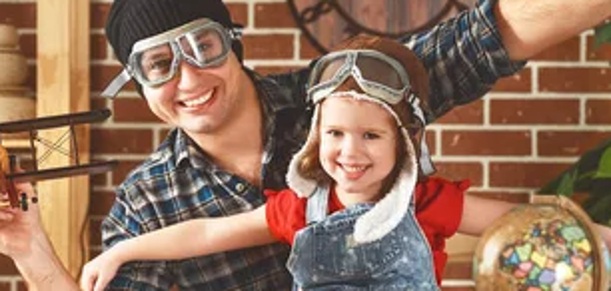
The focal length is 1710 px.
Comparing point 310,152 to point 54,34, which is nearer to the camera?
point 310,152

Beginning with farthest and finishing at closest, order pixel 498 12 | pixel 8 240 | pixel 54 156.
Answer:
1. pixel 54 156
2. pixel 498 12
3. pixel 8 240

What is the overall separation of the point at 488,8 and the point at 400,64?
35 cm

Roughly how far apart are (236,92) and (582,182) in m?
1.69

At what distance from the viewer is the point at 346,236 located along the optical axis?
2609 millimetres

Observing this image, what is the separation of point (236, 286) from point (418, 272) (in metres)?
0.44

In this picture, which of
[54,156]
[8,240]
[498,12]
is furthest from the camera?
[54,156]

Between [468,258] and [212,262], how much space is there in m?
1.33

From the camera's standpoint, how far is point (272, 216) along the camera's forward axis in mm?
2741

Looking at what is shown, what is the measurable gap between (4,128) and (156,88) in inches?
21.3

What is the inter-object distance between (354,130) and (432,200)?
0.25 meters

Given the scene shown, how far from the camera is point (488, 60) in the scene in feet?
9.60

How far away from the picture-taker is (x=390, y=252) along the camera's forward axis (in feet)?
8.55

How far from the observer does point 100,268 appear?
8.88ft

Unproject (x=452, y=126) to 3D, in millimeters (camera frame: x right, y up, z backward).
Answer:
(379, 49, -4452)

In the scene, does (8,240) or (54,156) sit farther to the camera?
(54,156)

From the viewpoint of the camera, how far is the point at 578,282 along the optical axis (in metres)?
1.94

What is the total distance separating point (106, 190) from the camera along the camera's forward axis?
446 cm

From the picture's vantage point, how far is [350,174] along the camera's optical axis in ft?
8.54

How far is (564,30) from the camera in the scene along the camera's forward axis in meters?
2.82

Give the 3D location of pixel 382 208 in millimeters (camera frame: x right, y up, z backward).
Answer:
(116, -95, -2607)

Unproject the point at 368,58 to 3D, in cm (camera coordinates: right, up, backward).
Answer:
(10, 13, -260)

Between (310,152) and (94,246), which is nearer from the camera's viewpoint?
(310,152)
